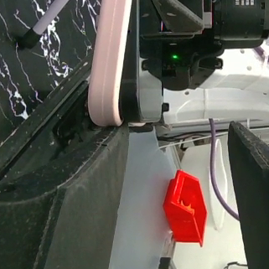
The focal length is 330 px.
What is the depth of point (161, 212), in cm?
84.8
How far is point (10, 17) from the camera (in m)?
0.423
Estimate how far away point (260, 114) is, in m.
0.504
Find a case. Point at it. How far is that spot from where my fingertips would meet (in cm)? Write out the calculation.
Where the fingertips would meet: pixel (176, 128), depth ≈ 14.9 cm
Case: pixel (116, 10), depth ≈ 12.4 cm
Ahead = object depth - fingertip depth = 12.4 - 14.9 = -2.5 cm
Right of the fingertips ≈ -2.3 cm
Down from the fingertips ≈ -4.7 cm
Straight-line distance = √(ahead² + right² + down²) = √((-2.5)² + (-2.3)² + (-4.7)²) = 5.8 cm
